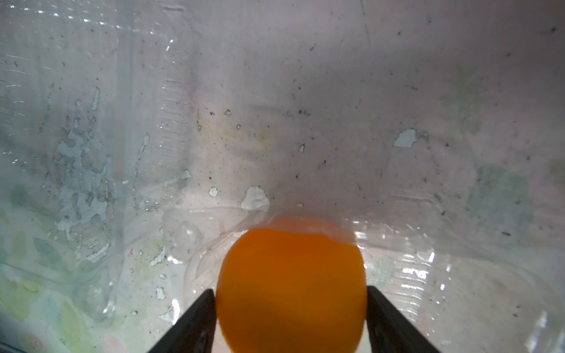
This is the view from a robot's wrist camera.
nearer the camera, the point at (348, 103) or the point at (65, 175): point at (348, 103)
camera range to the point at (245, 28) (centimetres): 12
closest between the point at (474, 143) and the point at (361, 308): point at (361, 308)
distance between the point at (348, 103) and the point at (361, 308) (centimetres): 10
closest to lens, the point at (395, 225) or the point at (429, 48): point at (429, 48)
